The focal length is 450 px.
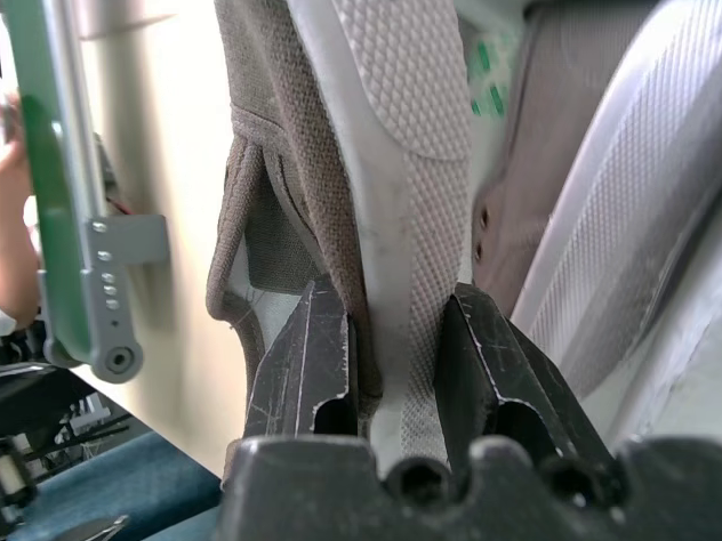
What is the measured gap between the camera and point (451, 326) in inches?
2.92

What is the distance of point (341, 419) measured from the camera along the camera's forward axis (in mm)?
62

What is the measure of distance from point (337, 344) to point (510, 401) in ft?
0.083

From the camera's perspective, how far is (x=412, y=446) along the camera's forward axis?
3.77 inches

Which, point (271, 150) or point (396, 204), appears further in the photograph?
point (271, 150)

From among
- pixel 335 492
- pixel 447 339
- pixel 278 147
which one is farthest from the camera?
pixel 278 147

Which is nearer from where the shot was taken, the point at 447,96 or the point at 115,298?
the point at 447,96

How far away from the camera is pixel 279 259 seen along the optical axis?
0.127 meters

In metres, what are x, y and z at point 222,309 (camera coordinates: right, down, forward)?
(-0.043, 0.012, 0.141)

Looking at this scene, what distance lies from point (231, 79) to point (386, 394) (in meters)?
0.078

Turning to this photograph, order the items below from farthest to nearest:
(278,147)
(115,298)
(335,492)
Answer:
(115,298) > (278,147) > (335,492)

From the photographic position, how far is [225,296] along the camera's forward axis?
0.138 meters

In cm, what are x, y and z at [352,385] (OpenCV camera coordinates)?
(-0.1, 1.6, 6.2)

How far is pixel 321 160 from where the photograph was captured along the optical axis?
0.225 ft

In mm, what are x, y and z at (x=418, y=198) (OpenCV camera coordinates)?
(8, -10, 65)

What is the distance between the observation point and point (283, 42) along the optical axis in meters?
0.065

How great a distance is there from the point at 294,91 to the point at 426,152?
0.86 inches

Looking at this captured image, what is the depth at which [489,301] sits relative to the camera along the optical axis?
0.252ft

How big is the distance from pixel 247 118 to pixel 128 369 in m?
0.293

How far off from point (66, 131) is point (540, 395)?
0.349 m

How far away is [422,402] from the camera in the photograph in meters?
0.087

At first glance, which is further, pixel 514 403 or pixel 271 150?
pixel 271 150
